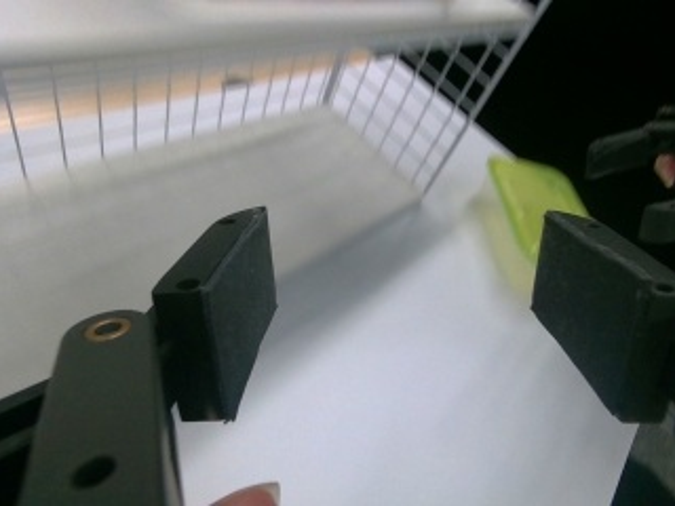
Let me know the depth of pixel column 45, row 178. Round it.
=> about 33 cm
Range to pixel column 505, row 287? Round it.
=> about 43 cm
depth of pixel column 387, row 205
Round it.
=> about 43 cm
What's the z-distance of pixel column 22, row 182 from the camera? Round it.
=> about 32 cm
